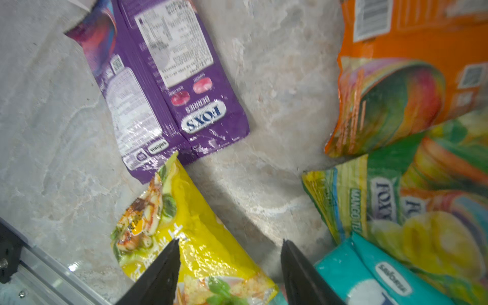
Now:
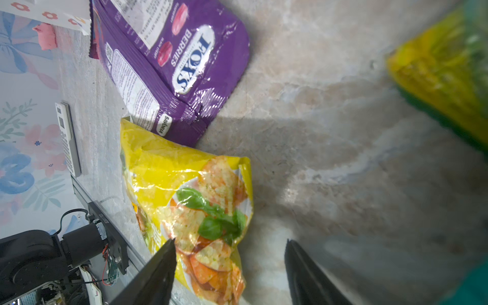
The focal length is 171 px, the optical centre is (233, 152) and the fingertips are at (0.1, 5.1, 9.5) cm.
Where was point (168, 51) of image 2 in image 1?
[184, 98]
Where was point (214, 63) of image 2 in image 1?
[219, 126]
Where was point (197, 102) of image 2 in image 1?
[195, 142]
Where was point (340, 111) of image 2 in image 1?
[281, 183]
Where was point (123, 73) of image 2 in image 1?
[129, 89]
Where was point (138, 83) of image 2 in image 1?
[145, 106]
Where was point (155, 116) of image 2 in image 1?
[153, 137]
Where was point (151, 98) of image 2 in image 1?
[156, 124]
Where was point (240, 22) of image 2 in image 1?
[244, 113]
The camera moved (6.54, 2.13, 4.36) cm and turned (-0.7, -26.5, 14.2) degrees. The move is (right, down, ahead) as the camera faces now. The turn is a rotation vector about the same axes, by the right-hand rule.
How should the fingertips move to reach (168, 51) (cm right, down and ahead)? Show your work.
Match in image 1: (184, 98)
Lens distortion: small
Without the rotation = (184, 98) rotated by (0.7, 26.5, -14.2) degrees = (252, 101)
Parallax in x = 252 - 168 = 84 px
Pixels from centre = 252 - 233 = 19 px
Depth = (focal length * move right - pixels from centre * move ahead) / parallax = (171 * 6.54 - 19 * 4.36) / 84 = (1118.34 - 82.84) / 84 = 1035.5 / 84 = 12.3 cm
Right of the camera ≈ -4.7 cm
Down from the camera ≈ -6.7 cm
From the fingertips = (right, down, depth) - fingertips = (-4.7, -6.7, 12.3) - (0.1, 5.1, 9.5) = (-4.8, -11.8, 2.8) cm
Between the fingers? no
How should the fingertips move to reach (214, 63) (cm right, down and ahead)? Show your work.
Match in image 1: (219, 126)
Lens distortion: small
Without the rotation = (219, 126) rotated by (0.7, 26.5, -14.2) degrees = (294, 116)
Parallax in x = 294 - 214 = 80 px
Pixels from centre = 294 - 233 = 61 px
Depth = (focal length * move right - pixels from centre * move ahead) / parallax = (171 * 6.54 - 61 * 4.36) / 80 = (1118.34 - 265.96) / 80 = 852.38 / 80 = 10.7 cm
Right of the camera ≈ -1.2 cm
Down from the camera ≈ -5.2 cm
From the fingertips = (right, down, depth) - fingertips = (-1.2, -5.2, 10.7) - (0.1, 5.1, 9.5) = (-1.3, -10.3, 1.2) cm
Between the fingers? no
